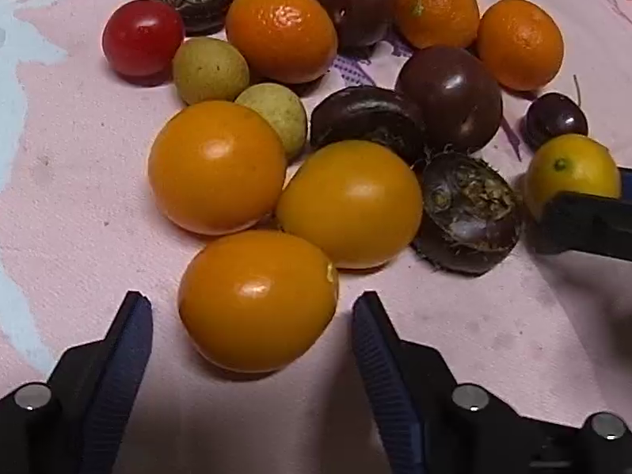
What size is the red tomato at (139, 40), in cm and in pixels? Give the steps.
True size ≈ 3.0 cm
Edges: (121, 75), (160, 1)
Size in the image = √((160 − 121)² + (75 − 1)²) = 84 px
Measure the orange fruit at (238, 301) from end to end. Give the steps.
True size ≈ 3.8 cm
Edges: (178, 301), (336, 301)
Size in the image = 336 − 178 = 158 px
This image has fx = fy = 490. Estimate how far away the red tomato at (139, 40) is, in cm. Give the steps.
Distance from the camera = focal length × true size / size in the image = 490 × 3.0 / 84 = 17.5 cm
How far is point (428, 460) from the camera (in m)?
0.06
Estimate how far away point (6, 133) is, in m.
0.15
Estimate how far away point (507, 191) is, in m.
0.14
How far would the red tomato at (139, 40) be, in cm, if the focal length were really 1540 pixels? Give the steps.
Distance from the camera = focal length × true size / size in the image = 1540 × 3.0 / 84 = 55.0 cm
